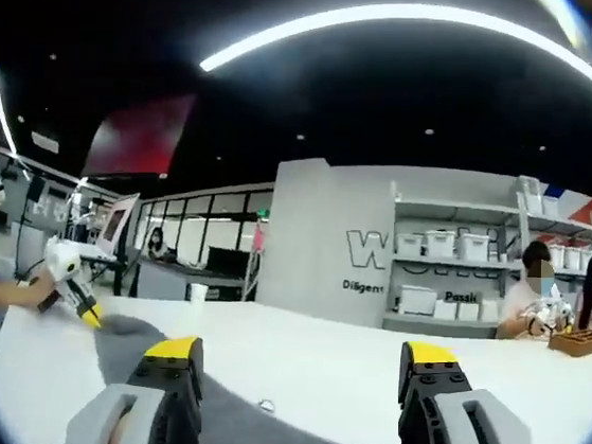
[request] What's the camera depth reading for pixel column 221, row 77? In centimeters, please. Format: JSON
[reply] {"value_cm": 198}
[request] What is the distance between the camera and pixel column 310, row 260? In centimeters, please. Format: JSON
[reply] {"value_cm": 278}
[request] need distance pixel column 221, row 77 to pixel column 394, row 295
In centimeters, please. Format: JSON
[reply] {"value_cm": 313}
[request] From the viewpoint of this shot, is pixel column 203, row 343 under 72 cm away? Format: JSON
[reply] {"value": true}
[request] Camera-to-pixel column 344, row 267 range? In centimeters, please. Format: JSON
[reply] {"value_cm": 273}
